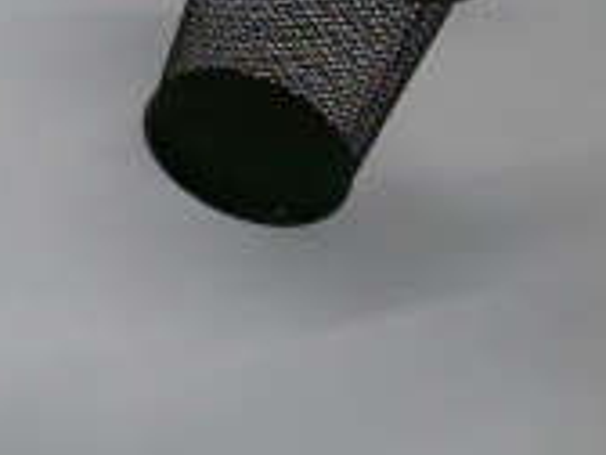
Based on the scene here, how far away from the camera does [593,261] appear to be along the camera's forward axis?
341 millimetres

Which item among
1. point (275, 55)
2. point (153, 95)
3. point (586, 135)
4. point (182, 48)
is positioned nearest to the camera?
point (275, 55)

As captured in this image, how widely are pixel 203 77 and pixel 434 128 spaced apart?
0.484 feet

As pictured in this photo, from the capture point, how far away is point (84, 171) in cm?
25.4

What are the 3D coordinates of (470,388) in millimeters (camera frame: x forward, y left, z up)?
(258, -53, -51)

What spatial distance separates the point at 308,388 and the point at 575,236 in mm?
170

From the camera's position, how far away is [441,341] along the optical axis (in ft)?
0.88

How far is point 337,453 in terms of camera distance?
21.8 cm

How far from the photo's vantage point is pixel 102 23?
1.050ft

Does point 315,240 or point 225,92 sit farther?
point 315,240

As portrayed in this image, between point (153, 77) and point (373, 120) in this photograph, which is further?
point (153, 77)

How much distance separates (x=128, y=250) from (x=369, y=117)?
9.0 cm

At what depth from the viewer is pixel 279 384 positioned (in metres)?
0.23

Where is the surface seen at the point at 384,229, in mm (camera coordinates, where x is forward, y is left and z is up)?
(298, -29, -1)

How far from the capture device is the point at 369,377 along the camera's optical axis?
0.797ft

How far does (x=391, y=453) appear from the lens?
22.6cm

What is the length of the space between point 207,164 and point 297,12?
6.5 cm

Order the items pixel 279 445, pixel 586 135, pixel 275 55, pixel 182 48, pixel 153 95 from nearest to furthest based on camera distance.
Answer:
pixel 279 445 < pixel 275 55 < pixel 182 48 < pixel 153 95 < pixel 586 135

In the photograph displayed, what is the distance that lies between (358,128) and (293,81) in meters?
0.03

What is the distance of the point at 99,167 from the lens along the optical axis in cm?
25.8

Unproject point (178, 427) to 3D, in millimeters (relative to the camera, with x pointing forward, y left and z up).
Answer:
(202, 33, -52)

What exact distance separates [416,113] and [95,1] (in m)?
0.15

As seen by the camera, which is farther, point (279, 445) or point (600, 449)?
point (600, 449)
